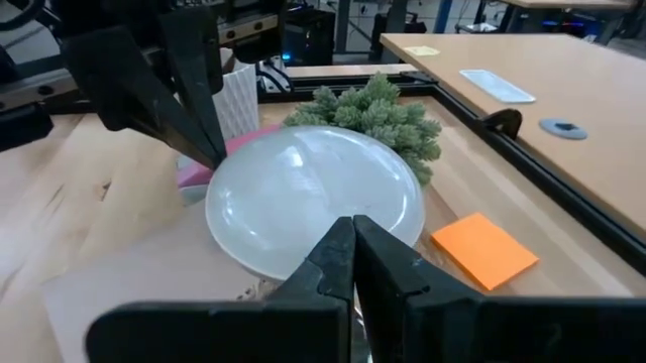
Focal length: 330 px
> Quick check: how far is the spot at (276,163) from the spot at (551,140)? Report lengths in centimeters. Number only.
55.0
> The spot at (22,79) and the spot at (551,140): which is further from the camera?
spot at (551,140)
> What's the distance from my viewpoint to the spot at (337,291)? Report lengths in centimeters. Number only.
6.1
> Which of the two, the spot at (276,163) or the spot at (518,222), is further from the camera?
spot at (518,222)
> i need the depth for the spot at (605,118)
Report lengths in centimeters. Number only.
61.7
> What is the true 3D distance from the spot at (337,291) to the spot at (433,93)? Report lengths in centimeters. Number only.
64.0
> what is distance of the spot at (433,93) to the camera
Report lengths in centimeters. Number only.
63.5
